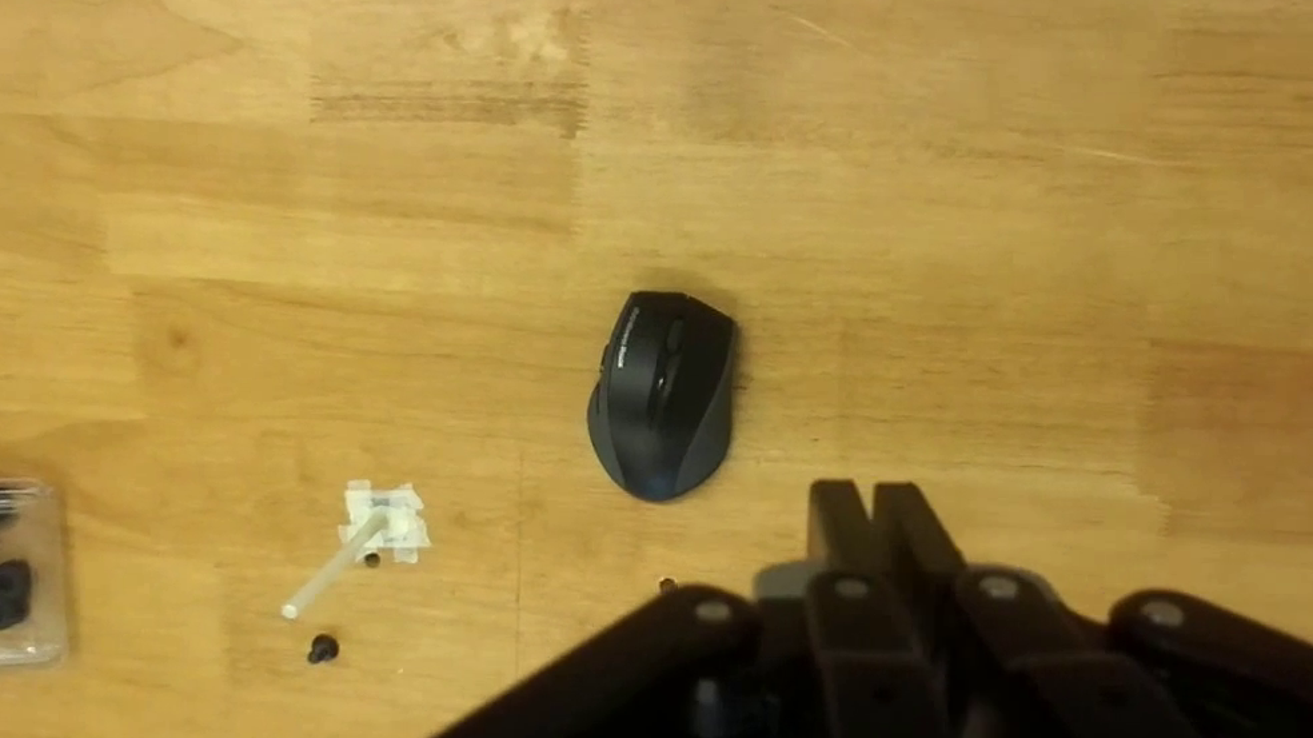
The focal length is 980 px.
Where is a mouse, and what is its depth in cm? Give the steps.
Position in the image: (669, 355)
Opposite edges: (653, 501), (668, 292)
Size in pixels = √((668 − 653)² + (501 − 292)²) = 210 px
Actual size ≈ 10.1 cm
Depth = focal length × actual size / size in pixels = 980 × 10.1 / 210 = 47.1 cm
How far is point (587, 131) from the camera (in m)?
0.465
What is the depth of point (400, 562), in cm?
52.6
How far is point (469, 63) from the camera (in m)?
0.463
